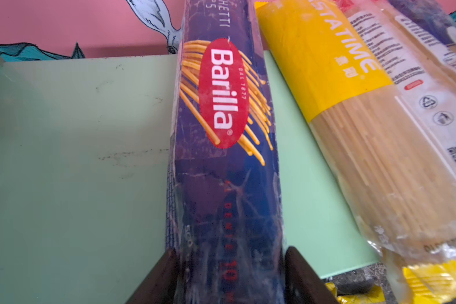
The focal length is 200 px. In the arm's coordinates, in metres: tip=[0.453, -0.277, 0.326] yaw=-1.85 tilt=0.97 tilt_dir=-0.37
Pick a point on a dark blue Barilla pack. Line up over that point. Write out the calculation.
Dark blue Barilla pack: at (222, 99)
Going straight down, the gripper lands at: (228, 258)
Gap right in the picture ≈ -0.006 m
Gap up in the picture ≈ 0.070 m
Picture right, in the arm's axes = (cos(yaw), sin(yaw)) = (cos(-1.85), sin(-1.85)) = (-0.276, -0.961)
Picture up, in the arm's axes = (-sin(yaw), cos(yaw)) = (0.961, -0.276)
Move = gap right × picture right + gap up × picture up = -0.006 × (-0.276, -0.961) + 0.070 × (0.961, -0.276) = (0.069, -0.014) m
Target = tip + move = (0.453, -0.277) + (0.069, -0.014) = (0.522, -0.291) m
Length of the move = √(0.069² + (-0.014)²) = 0.070 m
Lined up to begin with (within 0.02 m)? 0.070 ≥ 0.02, so no
